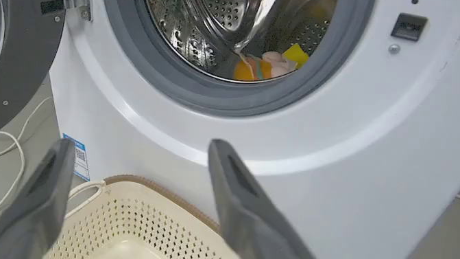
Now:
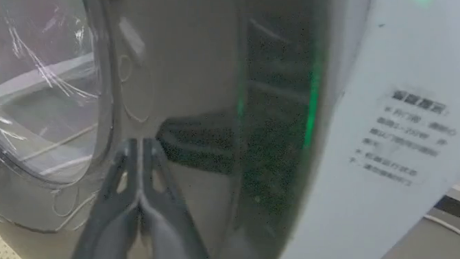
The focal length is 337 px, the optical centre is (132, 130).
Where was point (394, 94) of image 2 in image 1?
out of view
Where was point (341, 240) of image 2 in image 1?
[457, 145]
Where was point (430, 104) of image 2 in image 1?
out of view
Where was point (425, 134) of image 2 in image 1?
out of view
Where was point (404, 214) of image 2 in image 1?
out of view
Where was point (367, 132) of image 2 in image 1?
out of view
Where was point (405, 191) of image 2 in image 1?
out of view
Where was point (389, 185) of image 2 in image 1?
out of view
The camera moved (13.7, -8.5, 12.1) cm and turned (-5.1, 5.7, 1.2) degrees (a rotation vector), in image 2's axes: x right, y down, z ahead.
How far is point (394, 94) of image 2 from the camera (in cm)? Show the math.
Match in image 1: out of view, so can't triangulate
Depth: about 14.1 cm
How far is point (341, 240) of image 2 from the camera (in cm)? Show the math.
Match in image 1: (457, 145)
Lens distortion: too large to triangulate
Depth: about 19.8 cm
